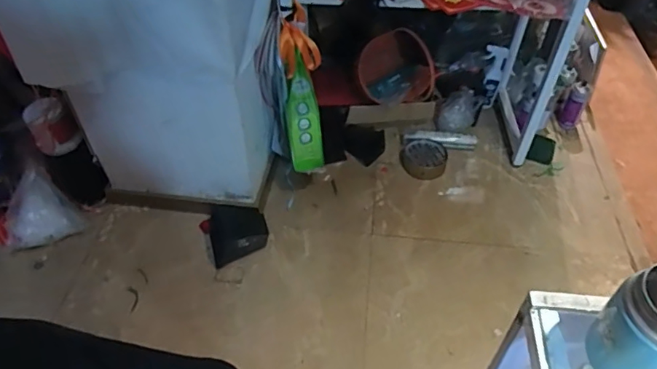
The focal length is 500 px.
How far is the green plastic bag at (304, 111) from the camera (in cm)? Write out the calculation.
Opposite edges: (296, 50), (308, 173)
Physical size ≈ 33.9 cm
Size in pixels = √((308 − 296)² + (173 − 50)²) = 124 px
Depth = focal length × physical size ÷ size in pixels = 500 × 33.9 ÷ 124 = 136.7 cm
